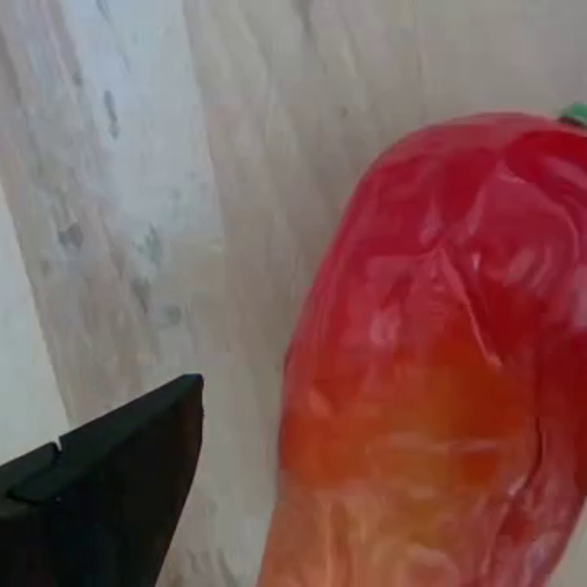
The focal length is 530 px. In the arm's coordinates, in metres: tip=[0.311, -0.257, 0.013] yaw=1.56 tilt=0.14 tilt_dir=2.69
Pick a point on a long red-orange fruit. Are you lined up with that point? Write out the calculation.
Long red-orange fruit: at (472, 341)
Spot straight below the gripper: (392, 391)
Gap right in the picture ~ 0.009 m
Gap up in the picture ~ 0.018 m
Picture right, in the arm's axes = (cos(yaw), sin(yaw)) = (cos(1.56), sin(1.56)) = (0.011, 1.000)
Picture up, in the arm's axes = (-sin(yaw), cos(yaw)) = (-1.000, 0.011)
Move = gap right * picture right + gap up * picture up = 0.009 * (0.011, 1.000) + 0.018 * (-1.000, 0.011) = (-0.018, 0.009) m
New position = tip + move = (0.311, -0.257) + (-0.018, 0.009) = (0.293, -0.248) m
Distance to move = sqrt((-0.018)**2 + 0.009**2) = 0.02012 m
Lined up (within 0.02 m)? 0.02012 >= 0.02, so no
